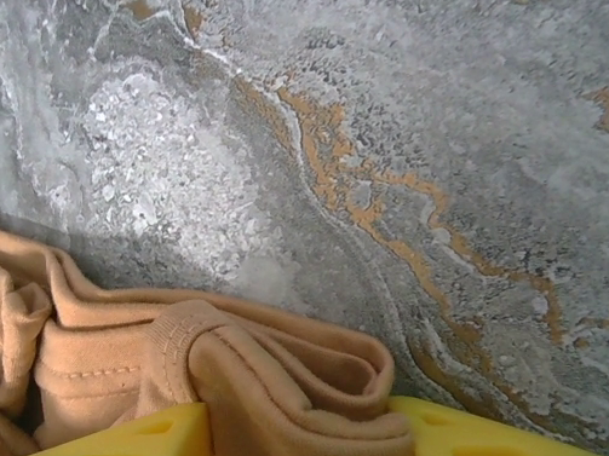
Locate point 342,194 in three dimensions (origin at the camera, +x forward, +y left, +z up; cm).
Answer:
(9.4, -0.7, 0.7)

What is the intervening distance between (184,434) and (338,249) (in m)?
0.044

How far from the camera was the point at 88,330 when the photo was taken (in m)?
0.106

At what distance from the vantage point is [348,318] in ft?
0.313

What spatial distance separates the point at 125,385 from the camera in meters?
0.105

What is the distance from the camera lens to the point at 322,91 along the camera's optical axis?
9.5cm

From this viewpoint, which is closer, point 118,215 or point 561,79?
point 561,79

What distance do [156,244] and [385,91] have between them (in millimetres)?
63

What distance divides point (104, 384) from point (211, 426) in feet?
0.104

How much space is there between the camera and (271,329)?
9.6 centimetres

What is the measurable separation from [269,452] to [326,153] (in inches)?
2.24

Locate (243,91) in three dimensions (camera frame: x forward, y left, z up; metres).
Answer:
(0.102, 0.013, 0.029)

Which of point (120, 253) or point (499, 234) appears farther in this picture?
point (120, 253)

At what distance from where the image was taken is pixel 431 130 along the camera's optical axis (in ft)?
0.287

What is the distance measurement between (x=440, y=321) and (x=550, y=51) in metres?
0.050

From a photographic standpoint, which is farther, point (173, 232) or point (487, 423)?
point (173, 232)

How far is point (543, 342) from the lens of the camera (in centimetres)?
8.2

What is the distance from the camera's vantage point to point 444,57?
86mm

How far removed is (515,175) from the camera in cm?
8.3

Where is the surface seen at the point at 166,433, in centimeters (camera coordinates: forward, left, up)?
(7.5, 2.2, -3.4)

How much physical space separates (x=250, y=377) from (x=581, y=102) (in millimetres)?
73
